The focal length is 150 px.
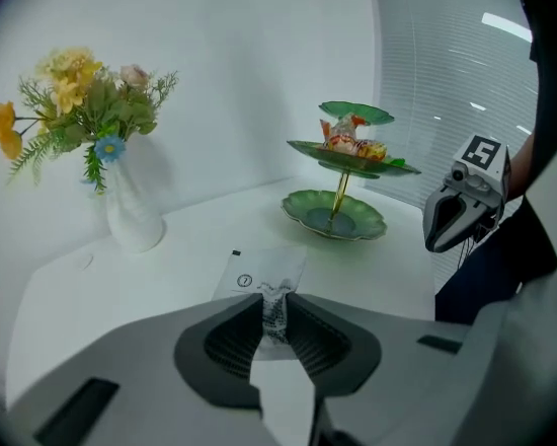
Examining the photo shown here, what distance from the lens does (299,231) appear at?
13.32 inches

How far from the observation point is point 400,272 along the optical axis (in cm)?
24.4

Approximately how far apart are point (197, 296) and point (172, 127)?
404 mm

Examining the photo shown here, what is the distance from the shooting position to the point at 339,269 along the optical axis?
0.249 meters

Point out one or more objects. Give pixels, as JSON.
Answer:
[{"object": "small clear sachet", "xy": [266, 273]}, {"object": "white table", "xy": [102, 290]}]

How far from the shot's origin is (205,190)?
0.453m

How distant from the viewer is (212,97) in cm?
33.8

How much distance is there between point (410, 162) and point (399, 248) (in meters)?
0.501

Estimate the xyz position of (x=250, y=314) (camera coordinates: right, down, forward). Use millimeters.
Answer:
(-17, 58, 88)

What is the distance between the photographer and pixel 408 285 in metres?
0.216

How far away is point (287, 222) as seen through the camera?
1.217ft

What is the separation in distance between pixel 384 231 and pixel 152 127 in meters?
0.475

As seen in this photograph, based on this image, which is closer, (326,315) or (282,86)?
(326,315)

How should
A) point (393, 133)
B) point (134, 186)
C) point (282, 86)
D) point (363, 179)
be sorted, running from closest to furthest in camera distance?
point (134, 186) → point (282, 86) → point (393, 133) → point (363, 179)

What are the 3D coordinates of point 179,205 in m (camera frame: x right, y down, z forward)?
(-0.297, -0.053, 0.411)

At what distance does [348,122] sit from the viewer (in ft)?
0.506

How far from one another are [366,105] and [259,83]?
0.390 m

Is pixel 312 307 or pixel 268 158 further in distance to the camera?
pixel 268 158
